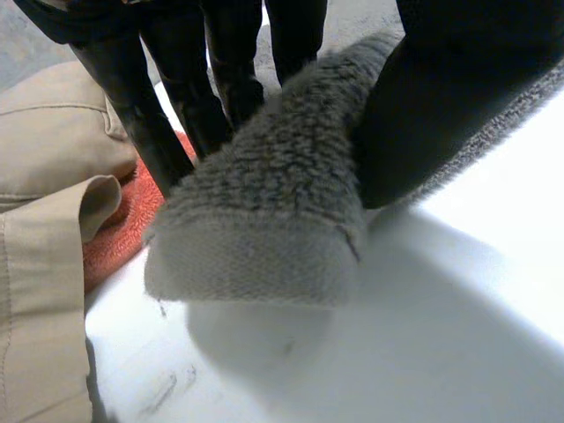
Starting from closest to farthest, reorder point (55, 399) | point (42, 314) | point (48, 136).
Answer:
point (55, 399) < point (42, 314) < point (48, 136)

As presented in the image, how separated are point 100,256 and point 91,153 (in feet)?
0.208

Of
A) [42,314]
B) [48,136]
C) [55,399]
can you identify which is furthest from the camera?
[48,136]

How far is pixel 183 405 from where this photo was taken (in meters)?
0.131

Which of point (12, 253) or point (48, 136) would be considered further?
point (48, 136)

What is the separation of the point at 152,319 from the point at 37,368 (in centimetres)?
4.9

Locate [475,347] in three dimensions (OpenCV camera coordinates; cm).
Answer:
(6.4, 4.5, 11.5)

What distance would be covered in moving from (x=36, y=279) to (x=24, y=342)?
0.028 m

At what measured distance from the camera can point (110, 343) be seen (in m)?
0.162

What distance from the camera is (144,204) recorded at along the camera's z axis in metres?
0.214

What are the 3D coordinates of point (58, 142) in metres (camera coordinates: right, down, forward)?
(-0.131, -0.042, 0.201)

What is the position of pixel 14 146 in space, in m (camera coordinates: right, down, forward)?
(-0.149, -0.038, 0.191)

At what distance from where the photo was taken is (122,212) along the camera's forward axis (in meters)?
0.222

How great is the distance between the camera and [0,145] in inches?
7.46

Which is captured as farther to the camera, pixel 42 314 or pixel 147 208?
pixel 147 208

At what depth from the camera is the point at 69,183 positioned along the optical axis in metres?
0.204

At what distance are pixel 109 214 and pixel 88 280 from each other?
42mm

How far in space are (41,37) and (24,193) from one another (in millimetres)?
463

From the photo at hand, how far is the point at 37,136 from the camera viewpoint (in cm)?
19.7

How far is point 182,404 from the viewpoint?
13.1 cm

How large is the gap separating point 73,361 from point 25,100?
0.525 ft

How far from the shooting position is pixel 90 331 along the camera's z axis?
171 mm

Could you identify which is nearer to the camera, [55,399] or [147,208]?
[55,399]
